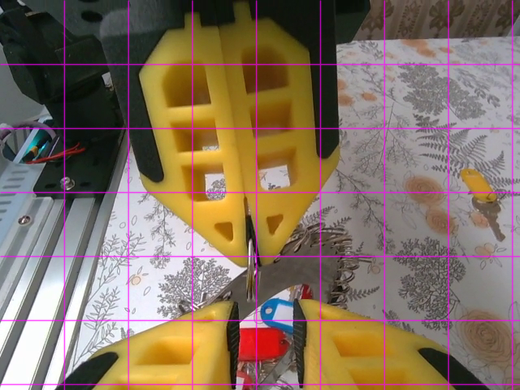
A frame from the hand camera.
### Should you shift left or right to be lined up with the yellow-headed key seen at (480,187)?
right

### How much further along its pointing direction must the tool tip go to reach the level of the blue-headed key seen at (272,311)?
11.3 cm

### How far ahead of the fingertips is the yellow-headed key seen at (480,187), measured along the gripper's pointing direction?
22.9 cm

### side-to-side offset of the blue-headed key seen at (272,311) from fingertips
0.8 cm right

